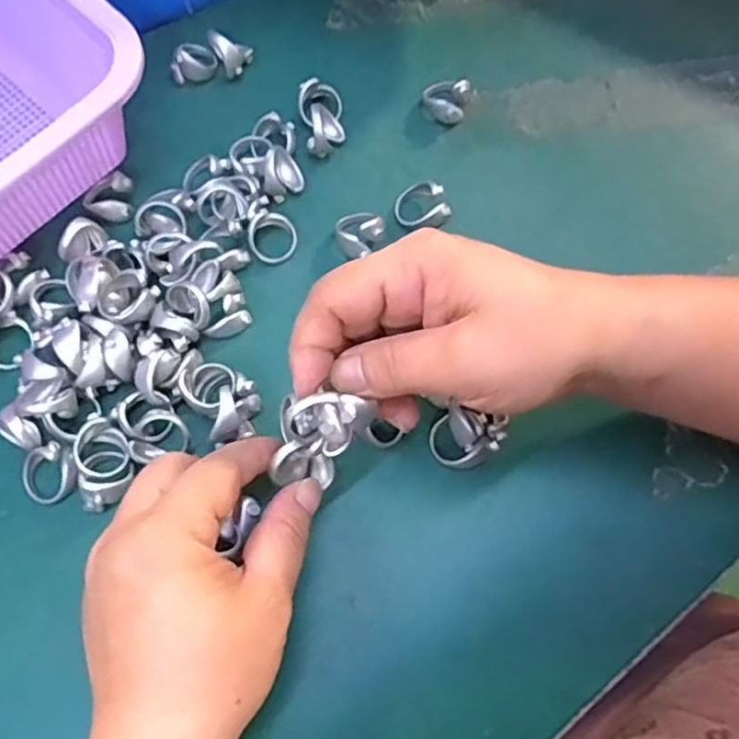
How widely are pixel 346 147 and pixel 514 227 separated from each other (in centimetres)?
10.1

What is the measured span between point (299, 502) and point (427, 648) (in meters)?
0.083

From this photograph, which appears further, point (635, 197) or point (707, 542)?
point (635, 197)

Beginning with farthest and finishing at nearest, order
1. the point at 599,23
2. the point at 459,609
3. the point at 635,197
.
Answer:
the point at 599,23 → the point at 635,197 → the point at 459,609

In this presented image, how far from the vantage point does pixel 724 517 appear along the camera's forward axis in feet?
0.995

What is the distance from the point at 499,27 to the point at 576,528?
0.939 feet

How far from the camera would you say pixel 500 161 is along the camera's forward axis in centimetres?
36.7

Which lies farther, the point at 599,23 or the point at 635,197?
the point at 599,23

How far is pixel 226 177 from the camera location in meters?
0.341

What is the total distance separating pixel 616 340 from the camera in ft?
0.761

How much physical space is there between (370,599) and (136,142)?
0.898 ft

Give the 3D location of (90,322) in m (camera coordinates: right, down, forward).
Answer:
(-0.129, -0.022, 0.306)

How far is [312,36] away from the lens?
1.296 feet

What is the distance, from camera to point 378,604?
0.938ft

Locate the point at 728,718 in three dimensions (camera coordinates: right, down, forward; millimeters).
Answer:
(105, 102, 203)

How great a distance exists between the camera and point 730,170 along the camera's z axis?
1.197ft

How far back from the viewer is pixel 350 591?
28.7 cm

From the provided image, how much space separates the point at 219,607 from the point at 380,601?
0.087 metres

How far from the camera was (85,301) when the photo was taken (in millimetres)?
303

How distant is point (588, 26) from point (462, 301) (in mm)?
266

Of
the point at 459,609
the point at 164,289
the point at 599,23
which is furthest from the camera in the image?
the point at 599,23

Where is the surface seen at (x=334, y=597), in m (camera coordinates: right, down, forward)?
(-0.015, 0.096, 0.285)

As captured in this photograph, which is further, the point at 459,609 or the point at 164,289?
the point at 164,289
